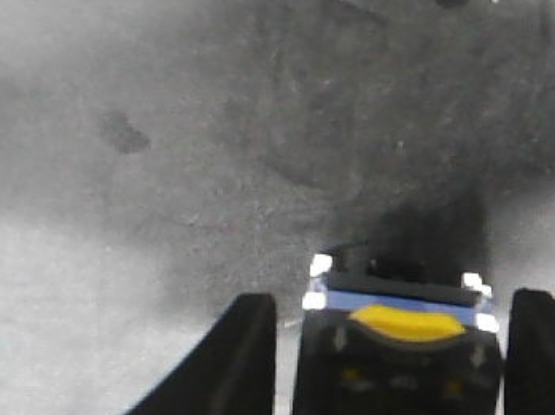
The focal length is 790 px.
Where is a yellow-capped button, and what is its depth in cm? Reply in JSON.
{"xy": [398, 323], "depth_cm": 10.7}
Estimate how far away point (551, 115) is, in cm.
13.8
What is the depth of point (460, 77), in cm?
13.7
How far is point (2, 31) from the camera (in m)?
0.133
